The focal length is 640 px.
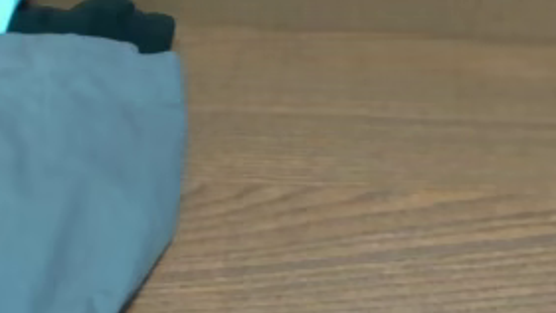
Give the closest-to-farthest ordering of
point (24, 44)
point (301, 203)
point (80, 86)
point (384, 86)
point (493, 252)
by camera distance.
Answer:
point (493, 252) → point (301, 203) → point (80, 86) → point (24, 44) → point (384, 86)

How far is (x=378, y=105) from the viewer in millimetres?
496

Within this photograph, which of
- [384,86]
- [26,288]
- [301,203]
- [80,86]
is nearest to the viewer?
[26,288]

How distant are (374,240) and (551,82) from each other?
28.3 cm

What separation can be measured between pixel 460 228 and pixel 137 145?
0.650ft

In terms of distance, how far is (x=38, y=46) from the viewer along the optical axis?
1.499ft

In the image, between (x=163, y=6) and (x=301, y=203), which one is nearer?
(x=301, y=203)

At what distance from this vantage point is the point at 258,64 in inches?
21.31

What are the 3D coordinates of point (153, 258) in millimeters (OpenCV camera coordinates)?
(-63, 51, 333)

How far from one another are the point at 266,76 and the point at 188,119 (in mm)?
92

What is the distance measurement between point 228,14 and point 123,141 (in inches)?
9.86

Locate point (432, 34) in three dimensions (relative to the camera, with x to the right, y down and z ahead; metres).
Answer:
(0.152, -0.119, 0.617)

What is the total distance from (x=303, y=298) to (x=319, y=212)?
0.068m

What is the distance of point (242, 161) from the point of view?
42.4 cm

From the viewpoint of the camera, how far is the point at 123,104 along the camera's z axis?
42.5cm

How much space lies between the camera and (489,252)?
366mm

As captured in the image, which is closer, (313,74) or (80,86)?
(80,86)

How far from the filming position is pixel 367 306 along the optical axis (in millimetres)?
328

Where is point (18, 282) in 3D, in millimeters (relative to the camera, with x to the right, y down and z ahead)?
(-109, 52, 279)

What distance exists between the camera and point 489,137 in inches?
18.42

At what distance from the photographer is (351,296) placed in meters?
0.332

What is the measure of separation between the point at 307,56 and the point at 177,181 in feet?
0.708

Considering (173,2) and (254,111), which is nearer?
(254,111)
